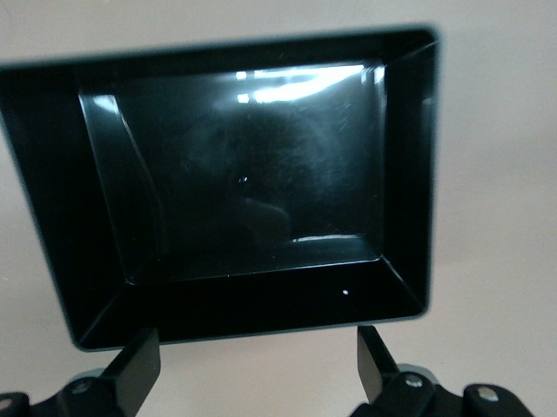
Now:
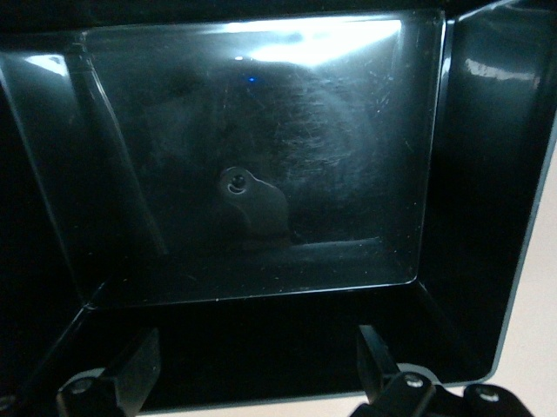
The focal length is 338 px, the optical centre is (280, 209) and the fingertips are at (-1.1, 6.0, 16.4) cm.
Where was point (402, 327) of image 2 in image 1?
[370, 288]
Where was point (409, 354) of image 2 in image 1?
[375, 303]
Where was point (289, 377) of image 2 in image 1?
[282, 318]
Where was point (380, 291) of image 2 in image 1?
[355, 266]
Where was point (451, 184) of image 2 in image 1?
[395, 177]
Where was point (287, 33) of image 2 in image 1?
[274, 78]
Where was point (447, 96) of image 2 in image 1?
[388, 116]
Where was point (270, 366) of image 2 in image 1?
[268, 313]
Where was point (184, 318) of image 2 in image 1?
[203, 288]
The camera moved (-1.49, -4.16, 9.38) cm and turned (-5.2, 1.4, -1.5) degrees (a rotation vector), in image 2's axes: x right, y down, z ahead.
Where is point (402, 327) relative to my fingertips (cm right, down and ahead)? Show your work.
In image 1: (370, 288)
Lens distortion: small
With the camera's turn undone = (370, 288) rotated by (5.2, -1.4, 1.5) degrees = (358, 258)
Shift in y = 258 − 327 = -69 px
Pixels from centre = 258 − 209 = 49 px
Depth = (focal length × move down − pixels from centre × move ahead) ÷ shift = (338 × (-4.16) − 49 × 9.38) ÷ (-69) = (-1406.08 − 459.62) ÷ (-69) = -1865.7 ÷ (-69) = 27.0 cm
Right of the camera = (x − centre x) × depth ÷ focal length = (402 − 280) × 27.0 ÷ 338 = 9.7 cm
Down from the camera = (y − centre y) × depth ÷ focal length = (327 − 209) × 27.0 ÷ 338 = 9.4 cm
Offset = (right, down, depth) − fingertips = (9.7, 9.4, 27.0) − (-1.1, 6.0, 16.4) = (10.8, 3.4, 10.6) cm
Is that point where the fingertips would close? no
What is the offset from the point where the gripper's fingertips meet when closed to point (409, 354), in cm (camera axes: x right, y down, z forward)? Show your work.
In image 1: (375, 303)
Lens distortion: small
With the camera's turn undone = (375, 303) rotated by (5.2, -1.4, 1.5) degrees = (362, 272)
Shift in y = 272 − 354 = -82 px
Pixels from centre = 272 − 209 = 63 px
Depth = (focal length × move down − pixels from centre × move ahead) ÷ shift = (338 × (-4.16) − 63 × 9.38) ÷ (-82) = (-1406.08 − 590.94) ÷ (-82) = -1997.02 ÷ (-82) = 24.4 cm
Right of the camera ≈ 9.4 cm
Down from the camera ≈ 10.6 cm
Offset = (right, down, depth) − fingertips = (9.4, 10.6, 24.4) − (-1.1, 6.0, 16.4) = (10.5, 4.6, 8.0) cm
Is that point where the fingertips would close? no
